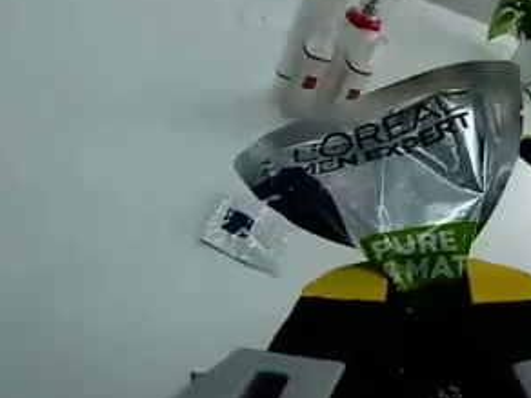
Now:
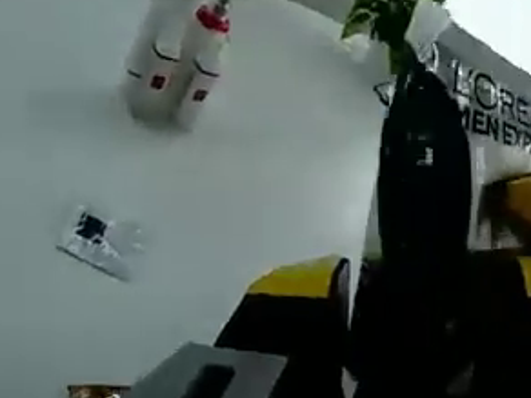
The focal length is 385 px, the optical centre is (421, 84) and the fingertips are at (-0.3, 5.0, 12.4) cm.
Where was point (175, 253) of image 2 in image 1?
[324, 249]
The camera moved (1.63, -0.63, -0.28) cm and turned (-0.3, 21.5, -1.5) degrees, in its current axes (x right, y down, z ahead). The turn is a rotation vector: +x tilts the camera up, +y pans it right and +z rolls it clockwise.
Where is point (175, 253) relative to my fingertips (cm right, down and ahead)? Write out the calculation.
Match in image 1: (324, 249)
Lens distortion: too large to triangulate
Depth: about 23.3 cm
Right of the camera: about -19.1 cm
Down from the camera: about 13.2 cm
Offset = (right, down, depth) - fingertips = (-19.1, 13.2, 23.3) - (-0.3, 5.0, 12.4) = (-18.8, 8.2, 10.9) cm
Between the fingers? no
